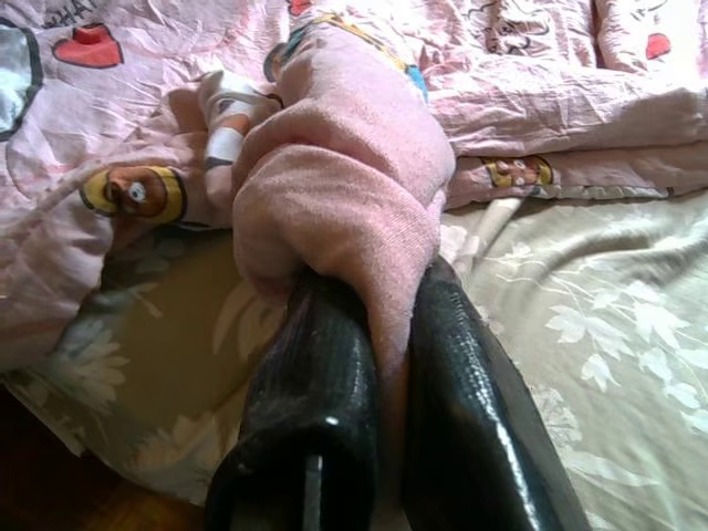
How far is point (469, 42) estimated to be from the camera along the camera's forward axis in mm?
579

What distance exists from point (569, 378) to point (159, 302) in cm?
32.9

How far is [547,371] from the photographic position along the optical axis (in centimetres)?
35.1

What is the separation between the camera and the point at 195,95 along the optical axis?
386mm

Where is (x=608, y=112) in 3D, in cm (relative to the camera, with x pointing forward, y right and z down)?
(44.4, 26.4, -15.3)

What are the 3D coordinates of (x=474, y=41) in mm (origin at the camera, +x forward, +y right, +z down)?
(587, 167, -296)

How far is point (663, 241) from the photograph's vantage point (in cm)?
44.2

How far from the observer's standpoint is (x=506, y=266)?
1.326ft

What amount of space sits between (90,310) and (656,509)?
0.438 metres

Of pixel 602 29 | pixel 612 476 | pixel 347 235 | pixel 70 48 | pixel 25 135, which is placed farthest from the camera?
pixel 602 29

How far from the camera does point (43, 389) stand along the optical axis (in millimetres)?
467

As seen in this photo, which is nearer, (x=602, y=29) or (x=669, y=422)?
(x=669, y=422)

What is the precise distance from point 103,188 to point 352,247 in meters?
0.304

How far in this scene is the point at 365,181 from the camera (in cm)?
7.1

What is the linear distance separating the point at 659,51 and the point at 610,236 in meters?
0.382

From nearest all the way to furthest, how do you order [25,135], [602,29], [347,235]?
[347,235] → [25,135] → [602,29]

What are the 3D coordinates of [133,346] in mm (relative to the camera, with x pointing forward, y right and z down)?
(338, -165, 65)

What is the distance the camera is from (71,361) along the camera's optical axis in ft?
1.120

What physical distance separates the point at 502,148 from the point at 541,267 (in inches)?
4.81

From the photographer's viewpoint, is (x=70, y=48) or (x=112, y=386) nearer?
(x=112, y=386)

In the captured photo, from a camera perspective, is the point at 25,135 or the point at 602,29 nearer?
the point at 25,135

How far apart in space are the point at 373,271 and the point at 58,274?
12.46 inches

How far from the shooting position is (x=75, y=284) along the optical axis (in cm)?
31.1
